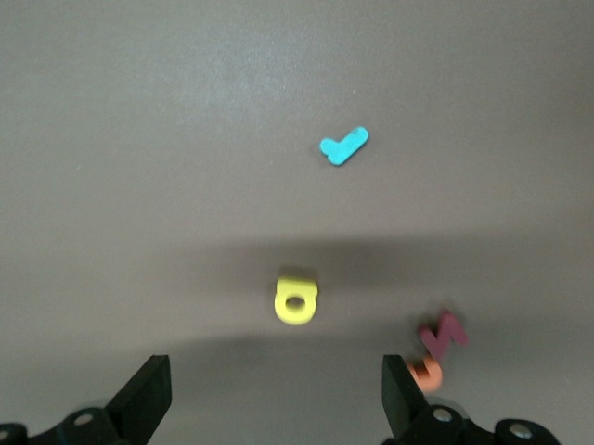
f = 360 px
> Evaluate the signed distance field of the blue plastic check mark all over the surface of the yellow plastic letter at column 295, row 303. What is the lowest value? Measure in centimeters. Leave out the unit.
6.8
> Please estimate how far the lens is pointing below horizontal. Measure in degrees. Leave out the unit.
81
